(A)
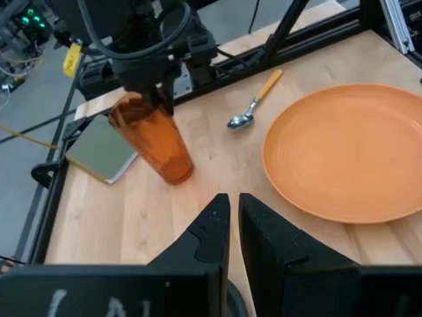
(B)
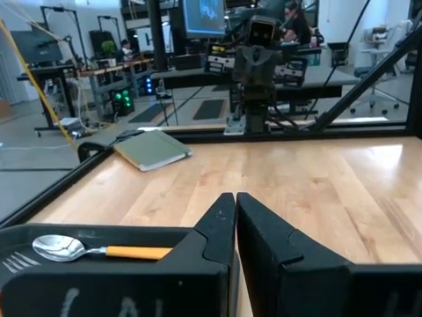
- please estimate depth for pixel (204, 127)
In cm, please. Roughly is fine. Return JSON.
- {"answer_cm": 84}
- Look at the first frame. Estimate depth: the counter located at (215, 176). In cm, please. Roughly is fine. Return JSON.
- {"answer_cm": 49}
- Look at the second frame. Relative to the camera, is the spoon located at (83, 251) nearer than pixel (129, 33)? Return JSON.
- {"answer": true}
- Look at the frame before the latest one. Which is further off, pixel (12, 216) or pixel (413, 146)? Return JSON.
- {"answer": "pixel (12, 216)"}
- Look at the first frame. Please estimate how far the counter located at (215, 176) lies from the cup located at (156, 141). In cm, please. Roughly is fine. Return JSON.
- {"answer_cm": 13}
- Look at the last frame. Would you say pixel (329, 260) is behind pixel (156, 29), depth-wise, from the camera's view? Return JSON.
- {"answer": false}
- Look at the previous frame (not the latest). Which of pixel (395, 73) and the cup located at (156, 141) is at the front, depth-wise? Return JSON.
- {"answer": "cup located at (156, 141)"}
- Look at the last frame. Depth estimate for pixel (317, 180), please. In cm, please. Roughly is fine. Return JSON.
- {"answer_cm": 50}
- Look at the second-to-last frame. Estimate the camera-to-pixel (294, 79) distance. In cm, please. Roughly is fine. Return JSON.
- {"answer_cm": 58}
